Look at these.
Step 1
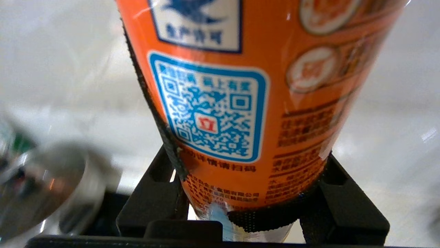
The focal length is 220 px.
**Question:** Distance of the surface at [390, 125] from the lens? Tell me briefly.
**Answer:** 36.5 cm, roughly.

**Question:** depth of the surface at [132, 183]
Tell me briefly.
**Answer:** The depth is 61.8 cm.

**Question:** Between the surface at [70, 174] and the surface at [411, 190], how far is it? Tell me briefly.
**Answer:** 79.6 cm or so.

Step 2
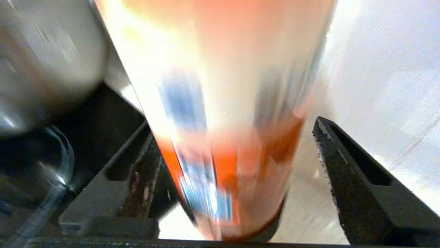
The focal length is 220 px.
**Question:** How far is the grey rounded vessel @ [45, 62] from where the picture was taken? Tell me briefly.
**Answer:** It's about 22.1 cm away.

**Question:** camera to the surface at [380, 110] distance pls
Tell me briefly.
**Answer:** I'd say 18.3 cm.

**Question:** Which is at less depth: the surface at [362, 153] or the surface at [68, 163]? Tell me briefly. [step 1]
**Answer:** The surface at [362, 153], it seems.

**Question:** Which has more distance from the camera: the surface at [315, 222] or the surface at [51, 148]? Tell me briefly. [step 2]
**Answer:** The surface at [51, 148] sits farther back.

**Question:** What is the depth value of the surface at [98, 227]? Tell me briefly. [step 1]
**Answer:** 53.9 cm from the camera.

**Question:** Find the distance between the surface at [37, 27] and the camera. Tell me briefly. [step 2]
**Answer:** Depth: 20.3 cm.

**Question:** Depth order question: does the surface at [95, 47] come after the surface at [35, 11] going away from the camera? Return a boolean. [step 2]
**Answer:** True

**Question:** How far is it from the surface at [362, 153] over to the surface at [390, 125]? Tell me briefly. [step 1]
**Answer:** Around 8.2 cm, point to point.

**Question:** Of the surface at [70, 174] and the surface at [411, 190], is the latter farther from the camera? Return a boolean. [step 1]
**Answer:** False

